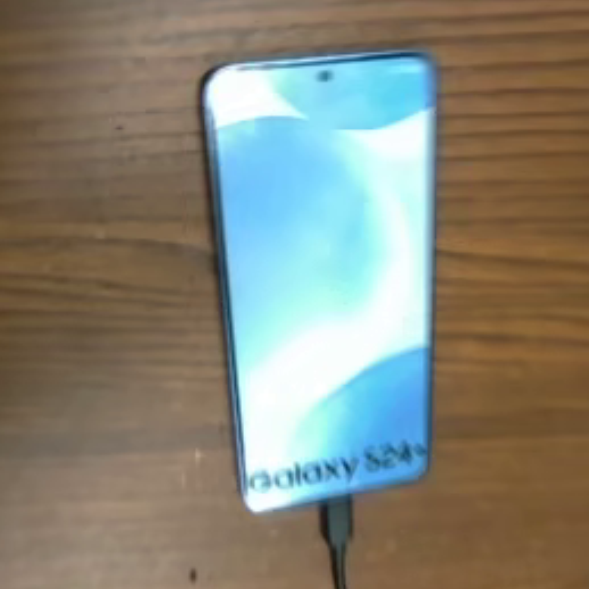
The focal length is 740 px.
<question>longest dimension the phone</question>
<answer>15.7 centimetres</answer>
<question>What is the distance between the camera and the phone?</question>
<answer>23.2 centimetres</answer>
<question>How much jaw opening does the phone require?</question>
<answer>7.5 centimetres</answer>
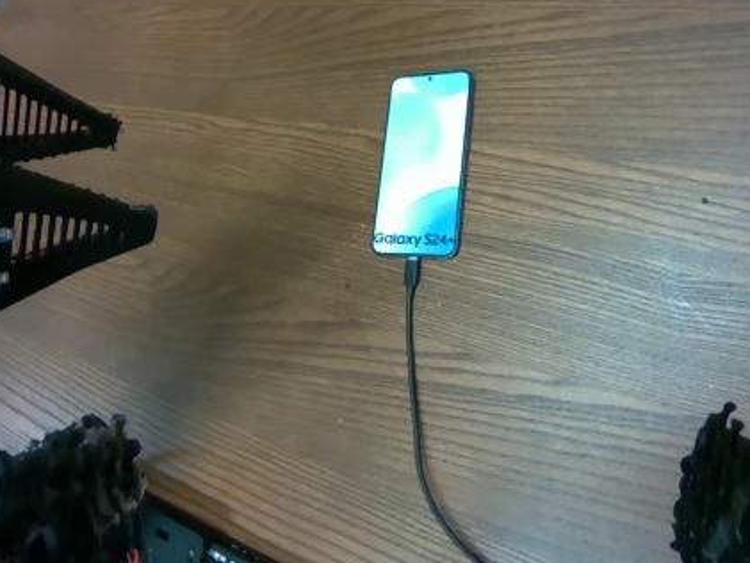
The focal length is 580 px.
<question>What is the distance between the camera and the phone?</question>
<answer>49.0 centimetres</answer>
